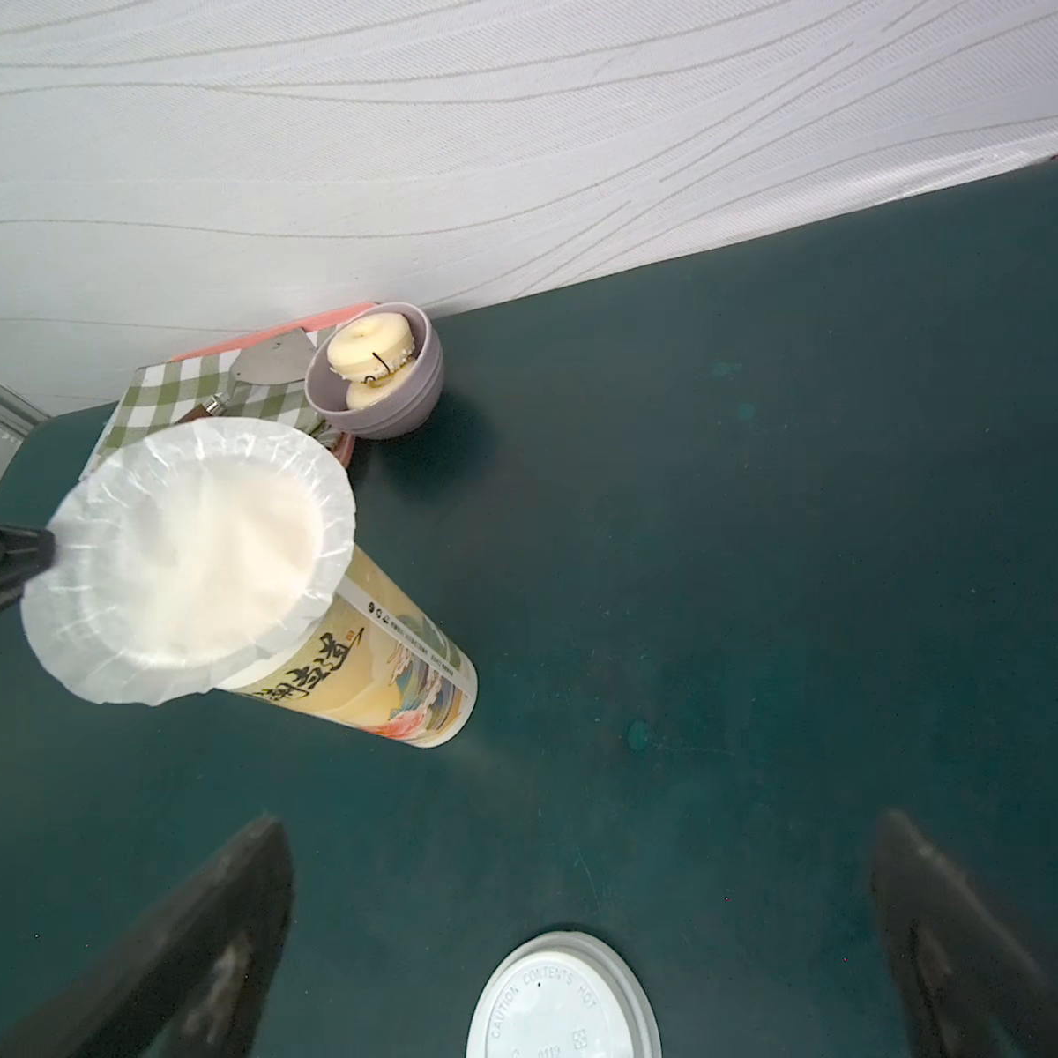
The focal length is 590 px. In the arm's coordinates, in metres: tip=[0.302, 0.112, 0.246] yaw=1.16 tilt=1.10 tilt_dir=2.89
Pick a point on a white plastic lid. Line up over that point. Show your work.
White plastic lid: at (561, 997)
Where the gripper would land: (715, 934)
Gap right in the image ≈ -0.074 m
Gap up in the image ≈ -0.023 m
Image right, in the arm's axes = (cos(yaw), sin(yaw)) = (cos(1.16), sin(1.16)) = (0.399, 0.917)
Image up, in the arm's axes = (-sin(yaw), cos(yaw)) = (-0.917, 0.399)
Move = gap right × image right + gap up × image up = -0.074 × (0.399, 0.917) + (-0.023) × (-0.917, 0.399) = (-0.008, -0.077) m
Target = tip + move = (0.302, 0.112) + (-0.008, -0.077) = (0.294, 0.035) m
Distance to move = √((-0.008)² + (-0.077)²) = 0.077 m
Lined up to begin with (within 0.02 m)? 0.077 ≥ 0.02, so no
